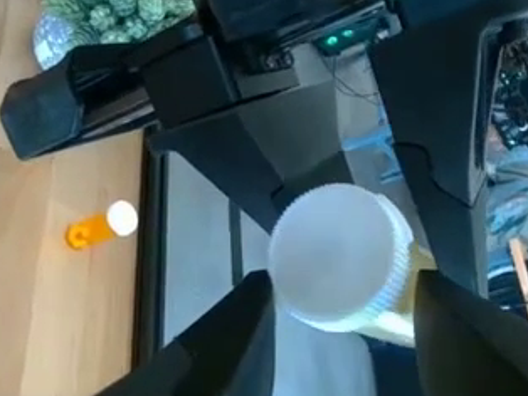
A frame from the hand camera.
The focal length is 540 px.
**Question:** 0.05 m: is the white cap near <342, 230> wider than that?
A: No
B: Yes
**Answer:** A

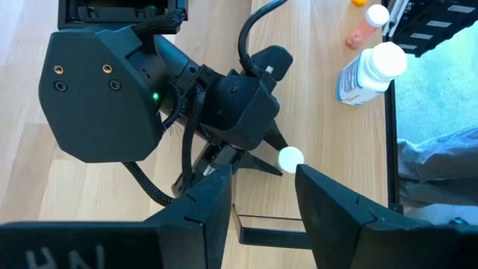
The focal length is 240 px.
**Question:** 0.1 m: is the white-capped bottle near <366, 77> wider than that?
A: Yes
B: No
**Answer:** B

